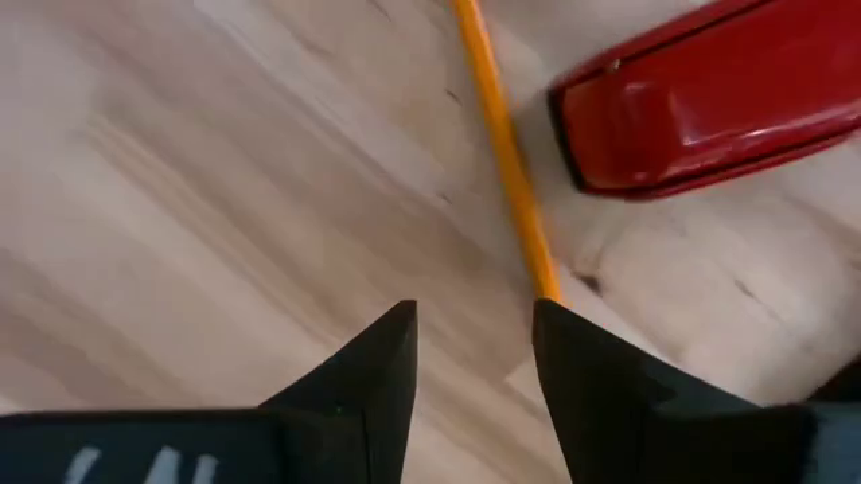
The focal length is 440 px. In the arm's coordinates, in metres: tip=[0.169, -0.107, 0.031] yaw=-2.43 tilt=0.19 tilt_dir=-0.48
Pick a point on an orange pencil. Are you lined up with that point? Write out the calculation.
Orange pencil: at (505, 148)
Going straight down, the gripper lands at: (477, 273)
Gap right in the picture ~ 0.008 m
Gap up in the picture ~ 0.042 m
Picture right, in the arm's axes = (cos(yaw), sin(yaw)) = (cos(-2.43), sin(-2.43)) = (-0.757, -0.653)
Picture up, in the arm's axes = (-sin(yaw), cos(yaw)) = (0.653, -0.757)
Move = gap right * picture right + gap up * picture up = 0.008 * (-0.757, -0.653) + 0.042 * (0.653, -0.757) = (0.021, -0.037) m
Target = tip + move = (0.169, -0.107) + (0.021, -0.037) = (0.190, -0.144) m
Distance to move = sqrt(0.021**2 + (-0.037)**2) = 0.043 m
Lined up (within 0.02 m)? 0.043 >= 0.02, so no
